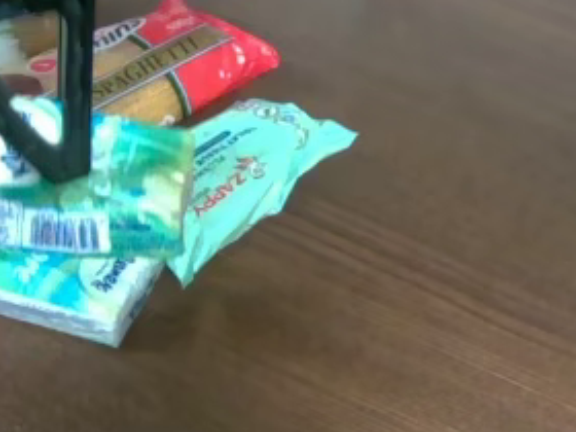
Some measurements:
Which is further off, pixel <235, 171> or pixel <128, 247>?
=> My answer is pixel <235, 171>.
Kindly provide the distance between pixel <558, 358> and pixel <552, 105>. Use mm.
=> 204 millimetres or so.
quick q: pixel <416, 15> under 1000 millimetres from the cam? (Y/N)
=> Y
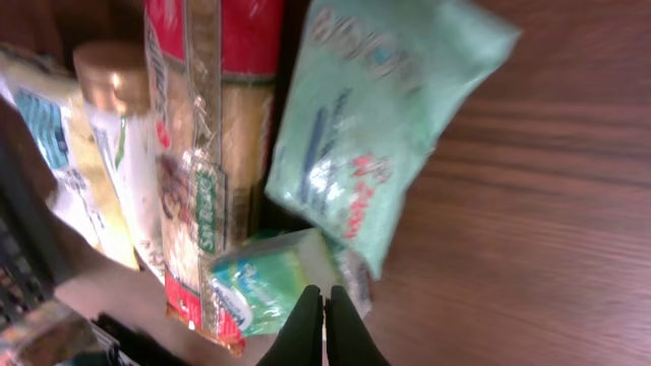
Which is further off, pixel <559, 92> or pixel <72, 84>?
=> My answer is pixel <72, 84>.
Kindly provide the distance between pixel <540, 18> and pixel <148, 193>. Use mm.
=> 250 millimetres or so.
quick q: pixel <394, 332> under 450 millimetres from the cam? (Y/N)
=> Y
